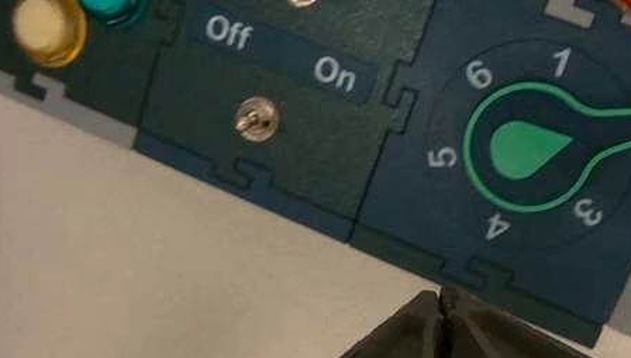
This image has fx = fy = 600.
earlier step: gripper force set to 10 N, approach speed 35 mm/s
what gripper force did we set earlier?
The gripper force was set to 10 N.
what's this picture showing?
A tilted close-up of a dark control board with switches and a dial, lying on a pale surface with a dark gripper tip at the bottom edge.
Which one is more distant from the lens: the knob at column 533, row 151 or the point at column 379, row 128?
the point at column 379, row 128
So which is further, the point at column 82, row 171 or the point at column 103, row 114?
the point at column 82, row 171
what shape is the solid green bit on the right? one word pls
Teardrop
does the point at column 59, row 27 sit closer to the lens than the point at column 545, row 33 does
no
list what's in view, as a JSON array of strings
["dark interlocking panels", "metal toggle switch", "Off/On label", "numbered dial", "yellow button", "teal button", "pale surface", "dark gripper tip"]
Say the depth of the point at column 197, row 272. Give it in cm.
35.1 centimetres
